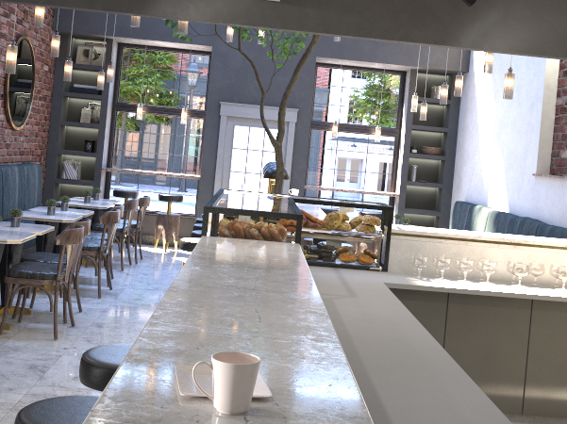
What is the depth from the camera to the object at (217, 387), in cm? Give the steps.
Edges: (176, 389), (269, 389)
Physical size across the view: about 17.9 cm
Apparent size = 269 - 176 = 93 px
Focal length: about 840 px
Depth = focal length * physical size / apparent size = 840 * 17.9 / 93 = 161.7 cm
